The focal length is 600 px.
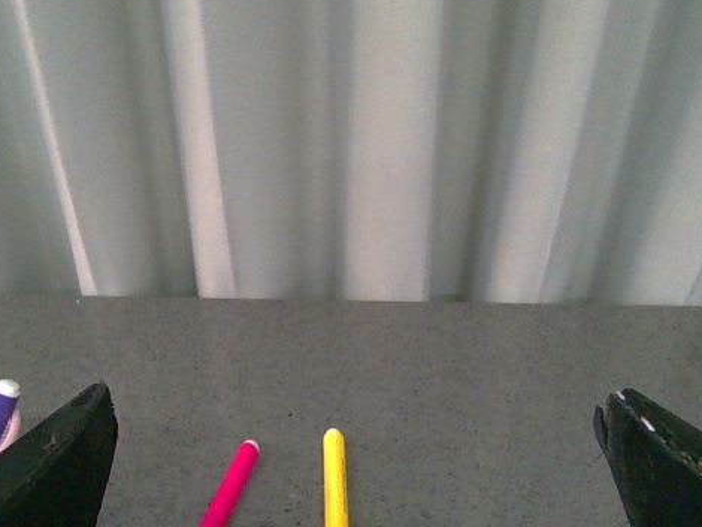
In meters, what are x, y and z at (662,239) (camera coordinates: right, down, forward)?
(0.314, -0.024, 0.629)

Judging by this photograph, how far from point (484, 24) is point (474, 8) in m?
0.018

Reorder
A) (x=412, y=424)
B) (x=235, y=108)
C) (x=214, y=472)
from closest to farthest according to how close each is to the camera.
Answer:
1. (x=214, y=472)
2. (x=412, y=424)
3. (x=235, y=108)

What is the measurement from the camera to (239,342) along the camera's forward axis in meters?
0.575

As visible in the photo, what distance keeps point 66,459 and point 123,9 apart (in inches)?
21.09

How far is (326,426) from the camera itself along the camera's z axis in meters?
0.479

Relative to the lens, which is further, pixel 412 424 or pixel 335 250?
pixel 335 250

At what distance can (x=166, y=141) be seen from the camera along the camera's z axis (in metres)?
0.580

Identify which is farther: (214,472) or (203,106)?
(203,106)

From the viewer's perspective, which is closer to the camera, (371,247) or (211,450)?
(211,450)

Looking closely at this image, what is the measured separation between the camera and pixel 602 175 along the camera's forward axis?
0.603 meters

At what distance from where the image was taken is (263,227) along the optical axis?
605 mm

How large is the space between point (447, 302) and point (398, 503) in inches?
11.96

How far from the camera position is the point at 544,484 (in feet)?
1.428

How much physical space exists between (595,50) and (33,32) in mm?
476

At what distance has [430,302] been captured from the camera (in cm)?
66.1

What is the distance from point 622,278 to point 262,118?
421mm

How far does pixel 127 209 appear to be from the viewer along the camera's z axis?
60.3 centimetres

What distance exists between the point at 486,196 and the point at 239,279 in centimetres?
27.0

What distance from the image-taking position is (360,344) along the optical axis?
0.581 metres

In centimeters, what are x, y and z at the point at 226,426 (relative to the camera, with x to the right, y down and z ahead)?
(-10.1, 13.2, 47.3)

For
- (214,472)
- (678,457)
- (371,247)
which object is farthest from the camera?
(371,247)

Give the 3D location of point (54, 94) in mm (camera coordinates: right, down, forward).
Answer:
(-266, -152, 513)
